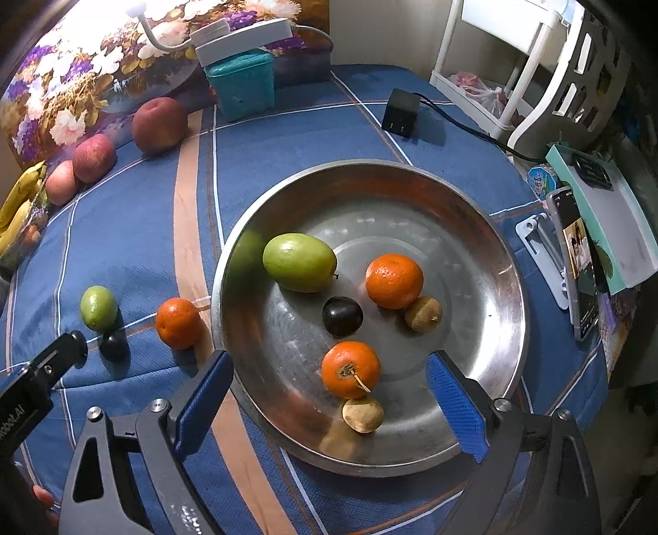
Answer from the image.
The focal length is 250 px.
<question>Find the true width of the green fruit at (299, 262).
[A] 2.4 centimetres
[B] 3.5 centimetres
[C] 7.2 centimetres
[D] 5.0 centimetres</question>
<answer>D</answer>
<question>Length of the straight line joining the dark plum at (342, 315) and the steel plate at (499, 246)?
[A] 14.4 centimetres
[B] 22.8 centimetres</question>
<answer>A</answer>
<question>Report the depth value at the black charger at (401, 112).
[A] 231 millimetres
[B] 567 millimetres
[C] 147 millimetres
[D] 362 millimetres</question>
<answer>A</answer>
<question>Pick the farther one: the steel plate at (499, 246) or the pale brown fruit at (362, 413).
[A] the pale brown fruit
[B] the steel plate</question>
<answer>B</answer>
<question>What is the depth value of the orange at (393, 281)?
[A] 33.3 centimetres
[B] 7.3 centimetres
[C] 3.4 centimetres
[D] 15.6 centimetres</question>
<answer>D</answer>
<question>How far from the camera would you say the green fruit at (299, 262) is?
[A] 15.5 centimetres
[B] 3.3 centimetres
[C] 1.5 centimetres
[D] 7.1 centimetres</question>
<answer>A</answer>
